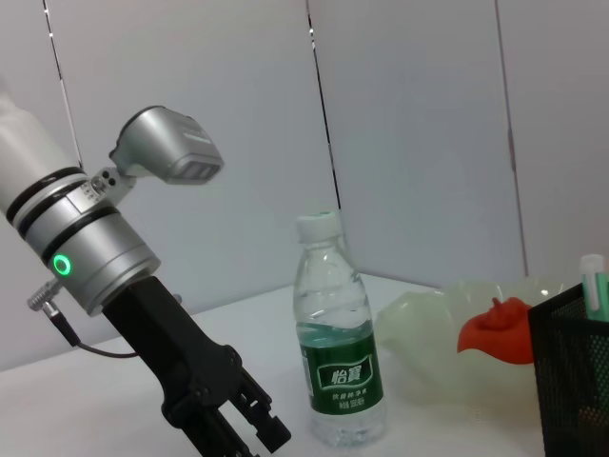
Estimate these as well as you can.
Prompt: Under 0.85m from the camera, the spot at pixel (476, 390)?
Response: yes

Prompt: Which is closest to the camera between the spot at pixel (8, 177) and the spot at pixel (304, 38)?
Response: That would be the spot at pixel (8, 177).

Prompt: More than 1m between the camera and the spot at pixel (17, 427)?
Response: no

Prompt: Which is nearer to the camera, would you say: the spot at pixel (489, 313) or the spot at pixel (271, 431)?
Response: The spot at pixel (271, 431) is nearer the lens.

Prompt: How far is the spot at pixel (289, 410) from where the picture was taken in m? Round it.
Response: 0.53m from the camera.

